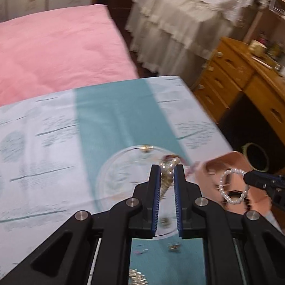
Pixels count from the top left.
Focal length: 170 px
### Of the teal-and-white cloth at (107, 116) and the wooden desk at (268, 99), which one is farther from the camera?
The wooden desk.

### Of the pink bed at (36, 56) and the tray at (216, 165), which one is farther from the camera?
The pink bed.

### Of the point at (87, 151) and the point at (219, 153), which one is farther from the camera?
The point at (219, 153).

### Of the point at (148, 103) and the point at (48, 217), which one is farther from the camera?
The point at (148, 103).

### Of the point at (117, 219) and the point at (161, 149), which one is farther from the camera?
The point at (161, 149).

